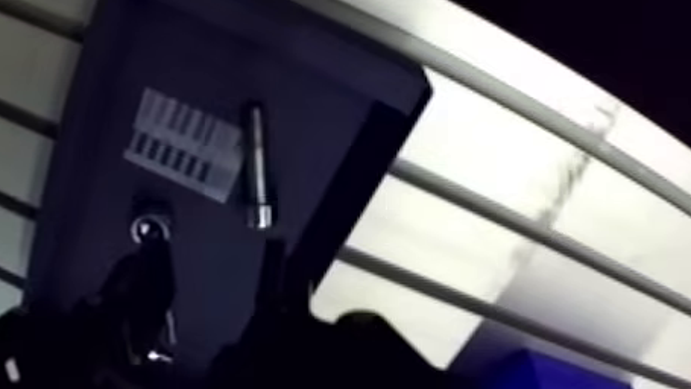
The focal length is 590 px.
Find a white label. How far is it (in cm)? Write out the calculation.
Location: (186, 143)
Endpoints: (136, 123), (238, 169)
Apparent size = √((238 - 136)² + (169 - 123)²) = 112 px
Physical size ≈ 4.9 cm
Distance = focal length · physical size / apparent size = 590 · 4.9 / 112 = 25.8 cm
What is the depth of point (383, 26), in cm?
22.4
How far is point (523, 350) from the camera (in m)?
0.297
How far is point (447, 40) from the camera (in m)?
0.222
